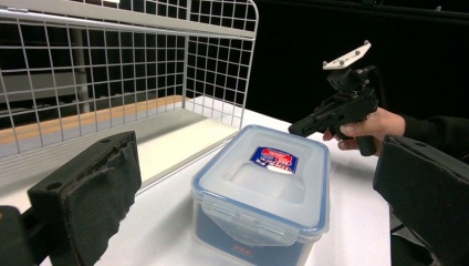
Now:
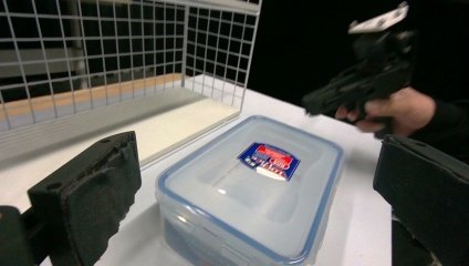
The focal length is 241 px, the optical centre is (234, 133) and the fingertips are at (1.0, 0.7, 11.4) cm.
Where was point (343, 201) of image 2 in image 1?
[334, 199]
